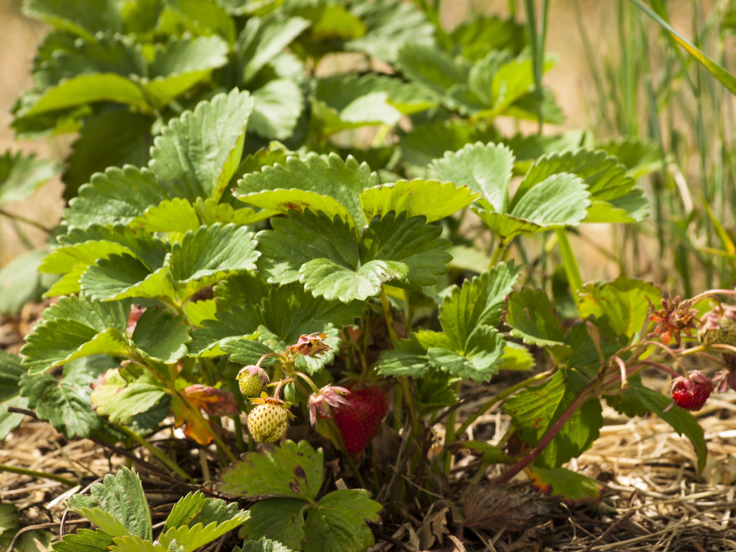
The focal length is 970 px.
The camera is separated from pixel (64, 451) by 57 centimetres.
Looking through the camera, the red stem seen at (548, 434) is about 45 centimetres away.
When the unripe green strawberry seen at (269, 419) and the brown dried leaf seen at (498, 508) are compared by camera distance, the farther is the brown dried leaf.
The distance from the camera to the green stem seen at (500, 398) is 46 centimetres.
